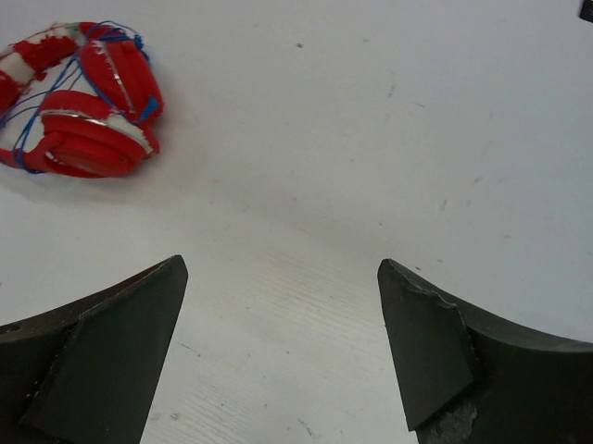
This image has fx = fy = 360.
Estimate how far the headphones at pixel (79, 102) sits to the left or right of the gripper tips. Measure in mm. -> left by 166 millimeters
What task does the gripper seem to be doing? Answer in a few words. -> Reaching for red headphones
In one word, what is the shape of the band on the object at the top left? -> Curved
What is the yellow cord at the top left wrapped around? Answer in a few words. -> The cord is blue, not yellow
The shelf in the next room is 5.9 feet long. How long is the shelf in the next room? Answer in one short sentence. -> The shelf is 5.9 feet long.
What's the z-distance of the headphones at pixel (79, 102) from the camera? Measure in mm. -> around 282 millimeters
